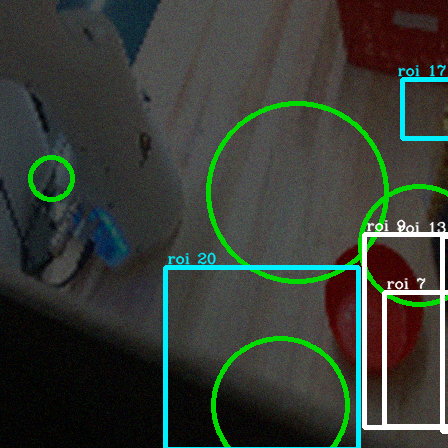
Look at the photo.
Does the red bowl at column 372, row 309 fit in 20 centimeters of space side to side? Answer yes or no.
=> yes
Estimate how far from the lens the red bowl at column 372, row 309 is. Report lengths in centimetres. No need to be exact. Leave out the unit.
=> 59
